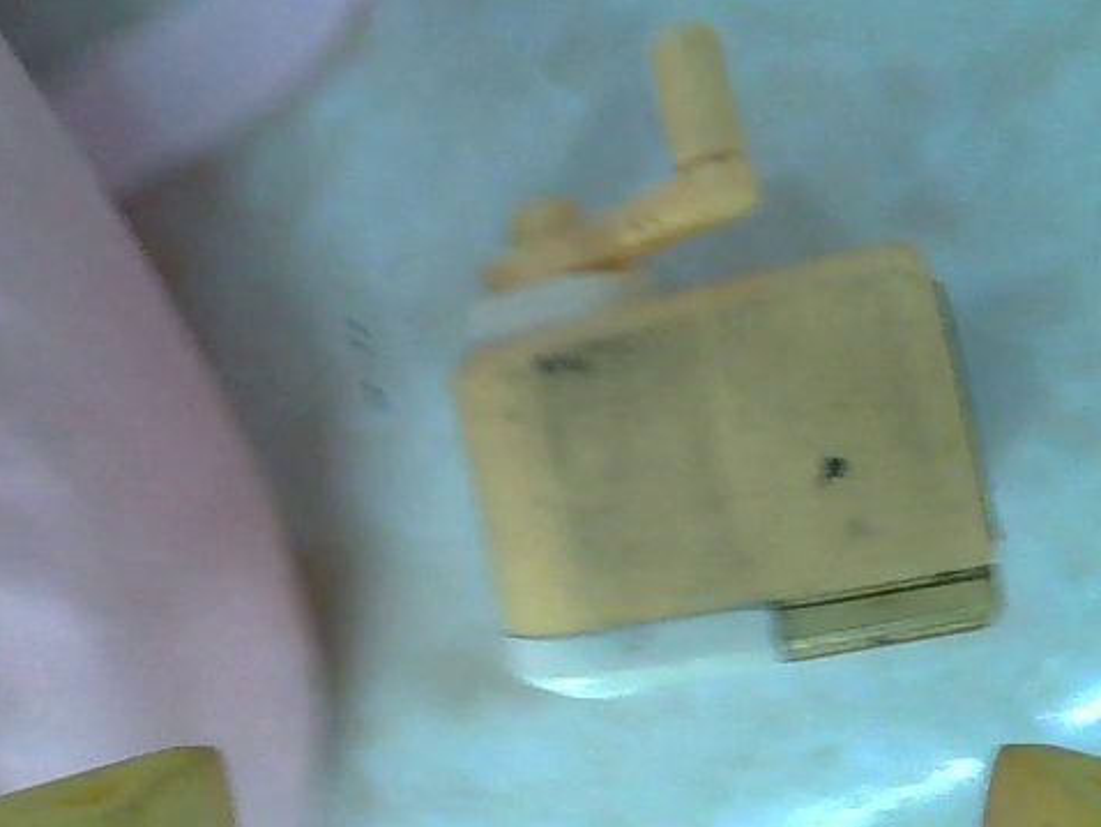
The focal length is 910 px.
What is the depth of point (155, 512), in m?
0.162
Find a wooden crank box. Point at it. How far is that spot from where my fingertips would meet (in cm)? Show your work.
Where the fingertips would meet: at (610, 792), depth ~ 9.3 cm
Wooden crank box: at (731, 466), depth ~ 13.7 cm
Forward = object depth - fingertip depth = 13.7 - 9.3 = 4.4 cm
Right of the fingertips ~ 1.9 cm
Down from the fingertips ~ -3.3 cm
Distance = sqrt(forward**2 + right**2 + down**2) = sqrt(4.4**2 + 1.9**2 + (-3.3)**2) = 5.8 cm
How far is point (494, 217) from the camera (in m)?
0.193
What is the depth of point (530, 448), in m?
0.147
